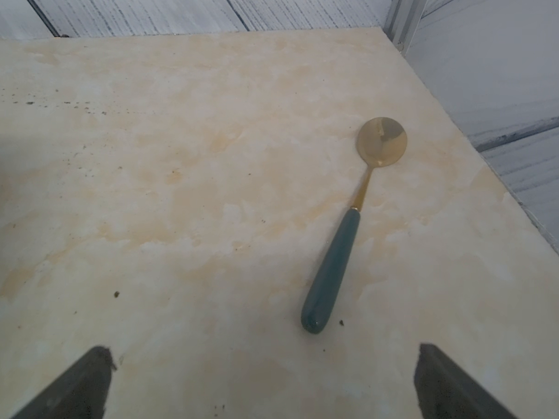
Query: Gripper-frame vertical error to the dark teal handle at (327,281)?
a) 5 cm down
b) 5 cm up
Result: a
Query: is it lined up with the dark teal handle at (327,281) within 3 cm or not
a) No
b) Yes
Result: a
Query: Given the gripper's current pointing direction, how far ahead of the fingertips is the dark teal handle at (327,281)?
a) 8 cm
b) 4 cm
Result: a
